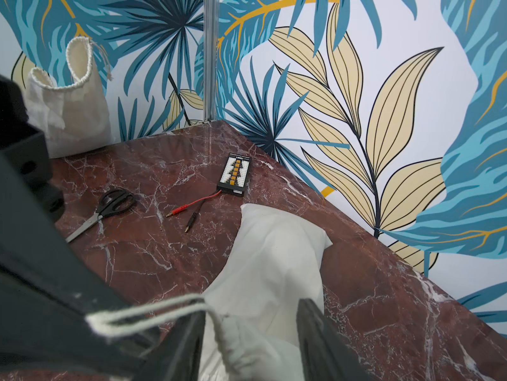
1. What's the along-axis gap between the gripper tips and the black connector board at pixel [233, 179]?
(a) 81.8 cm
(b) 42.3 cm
b
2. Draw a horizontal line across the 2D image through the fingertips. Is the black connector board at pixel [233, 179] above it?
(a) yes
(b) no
a
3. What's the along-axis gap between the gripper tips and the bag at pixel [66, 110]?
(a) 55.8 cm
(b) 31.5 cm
b
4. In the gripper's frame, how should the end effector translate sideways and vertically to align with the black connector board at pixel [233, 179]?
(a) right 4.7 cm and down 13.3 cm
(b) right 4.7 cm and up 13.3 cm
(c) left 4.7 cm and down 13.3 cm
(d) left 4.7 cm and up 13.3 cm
c
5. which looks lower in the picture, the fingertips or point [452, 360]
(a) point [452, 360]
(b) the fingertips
a
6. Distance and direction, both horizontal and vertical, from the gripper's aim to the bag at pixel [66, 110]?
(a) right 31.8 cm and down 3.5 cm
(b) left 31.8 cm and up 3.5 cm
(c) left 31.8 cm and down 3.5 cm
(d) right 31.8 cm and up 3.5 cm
b
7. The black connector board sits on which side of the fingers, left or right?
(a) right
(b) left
b
